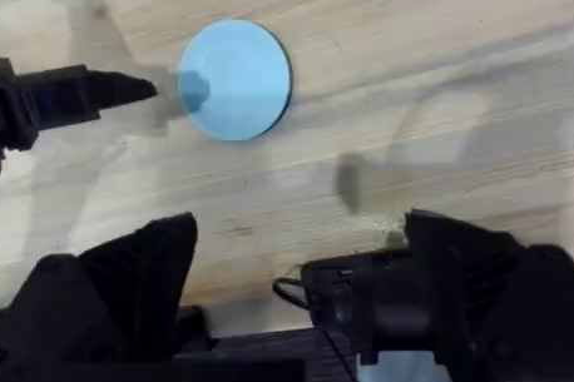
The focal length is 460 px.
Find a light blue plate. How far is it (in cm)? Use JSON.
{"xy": [234, 77], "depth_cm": 44.3}
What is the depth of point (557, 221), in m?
0.398
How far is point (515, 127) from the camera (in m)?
0.395
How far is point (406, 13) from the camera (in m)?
0.402
